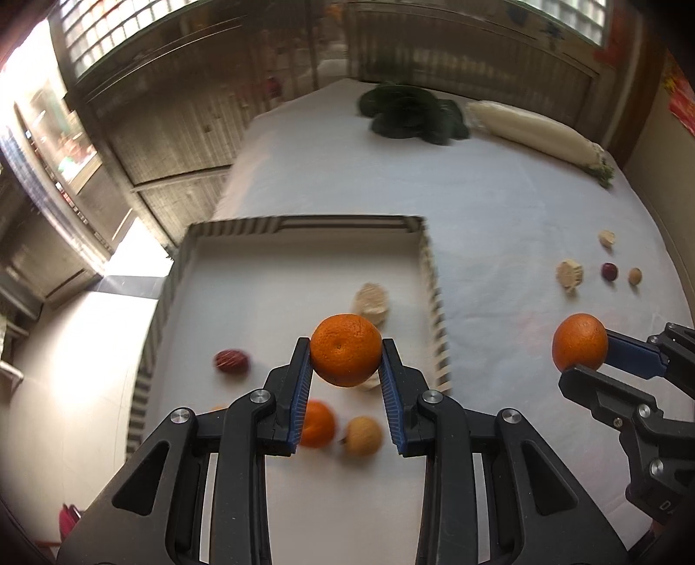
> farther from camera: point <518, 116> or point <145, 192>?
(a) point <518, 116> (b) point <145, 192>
b
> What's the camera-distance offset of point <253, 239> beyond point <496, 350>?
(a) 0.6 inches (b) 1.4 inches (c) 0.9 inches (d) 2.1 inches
d
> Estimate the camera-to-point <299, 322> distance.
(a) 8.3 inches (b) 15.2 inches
a
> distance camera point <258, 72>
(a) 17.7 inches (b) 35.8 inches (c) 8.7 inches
a
